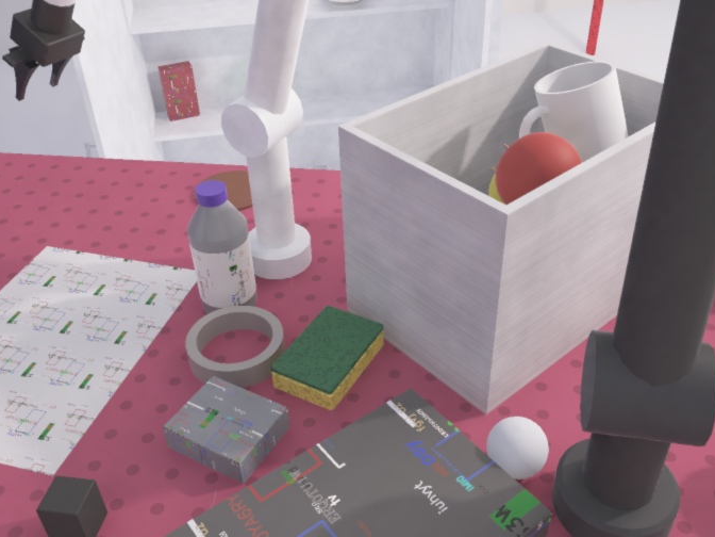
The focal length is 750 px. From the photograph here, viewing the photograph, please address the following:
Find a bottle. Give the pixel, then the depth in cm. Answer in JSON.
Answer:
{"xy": [220, 250], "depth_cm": 76.1}

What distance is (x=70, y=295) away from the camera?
0.853 m

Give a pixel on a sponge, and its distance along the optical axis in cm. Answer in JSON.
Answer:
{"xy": [328, 357], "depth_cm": 72.1}

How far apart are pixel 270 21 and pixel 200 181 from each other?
40.3cm

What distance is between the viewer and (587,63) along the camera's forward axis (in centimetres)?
75.7

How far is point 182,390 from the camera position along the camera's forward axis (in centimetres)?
73.2

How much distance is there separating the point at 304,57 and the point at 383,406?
5.994 ft

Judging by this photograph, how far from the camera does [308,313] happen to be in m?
0.816

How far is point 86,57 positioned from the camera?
164.4 centimetres

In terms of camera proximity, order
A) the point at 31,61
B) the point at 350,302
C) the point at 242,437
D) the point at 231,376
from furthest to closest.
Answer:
1. the point at 31,61
2. the point at 350,302
3. the point at 231,376
4. the point at 242,437

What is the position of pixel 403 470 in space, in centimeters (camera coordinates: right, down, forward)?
(3.7, 16.3, 61.1)

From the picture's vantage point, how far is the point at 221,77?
230.6cm

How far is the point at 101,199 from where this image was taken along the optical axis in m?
1.015

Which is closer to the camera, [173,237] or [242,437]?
[242,437]

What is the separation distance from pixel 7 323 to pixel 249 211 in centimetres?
31.6

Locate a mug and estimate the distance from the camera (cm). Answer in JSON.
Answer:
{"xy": [581, 108], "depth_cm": 71.0}

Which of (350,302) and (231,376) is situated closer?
(231,376)

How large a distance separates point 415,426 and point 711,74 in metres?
0.373

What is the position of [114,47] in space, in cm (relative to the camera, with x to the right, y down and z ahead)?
(-60.0, -54.4, 187.3)

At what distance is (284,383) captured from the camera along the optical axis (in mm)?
715
